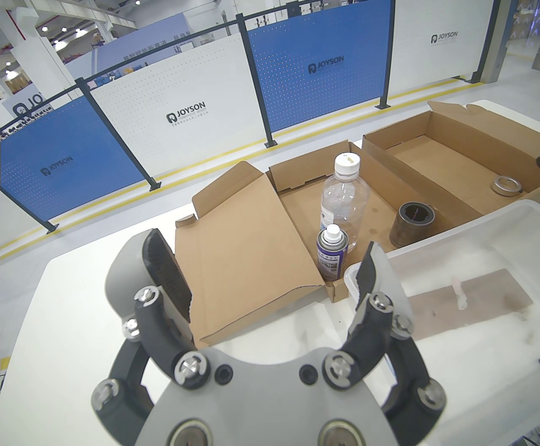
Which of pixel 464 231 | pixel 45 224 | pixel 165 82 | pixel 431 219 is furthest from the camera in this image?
pixel 45 224

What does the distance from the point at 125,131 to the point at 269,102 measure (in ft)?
4.943

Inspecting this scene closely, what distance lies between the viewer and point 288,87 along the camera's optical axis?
6.742ft

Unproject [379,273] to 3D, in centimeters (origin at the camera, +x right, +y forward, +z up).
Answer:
(5.4, 9.5, -2.0)

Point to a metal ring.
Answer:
(507, 184)

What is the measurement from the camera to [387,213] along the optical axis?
40.4 centimetres

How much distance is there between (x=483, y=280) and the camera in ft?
0.937

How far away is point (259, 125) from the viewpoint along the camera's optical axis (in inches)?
88.88

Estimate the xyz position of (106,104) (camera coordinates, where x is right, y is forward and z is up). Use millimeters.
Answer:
(-1482, 1763, 1183)

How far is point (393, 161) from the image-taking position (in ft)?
1.357

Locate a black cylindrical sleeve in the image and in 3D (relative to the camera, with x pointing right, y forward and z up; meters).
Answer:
(411, 224), at (0.222, 0.302, 0.011)

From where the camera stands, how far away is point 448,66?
2197mm

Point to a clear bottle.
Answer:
[343,198]

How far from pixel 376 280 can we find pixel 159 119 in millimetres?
2473

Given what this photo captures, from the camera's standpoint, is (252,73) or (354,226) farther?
(252,73)

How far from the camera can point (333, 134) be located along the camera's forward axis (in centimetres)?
221.8

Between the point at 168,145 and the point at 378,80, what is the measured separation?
244.9cm

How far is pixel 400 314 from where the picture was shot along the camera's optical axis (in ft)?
0.273

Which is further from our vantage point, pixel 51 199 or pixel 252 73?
pixel 51 199

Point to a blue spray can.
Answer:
(332, 252)

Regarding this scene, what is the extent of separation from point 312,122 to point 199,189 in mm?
1611
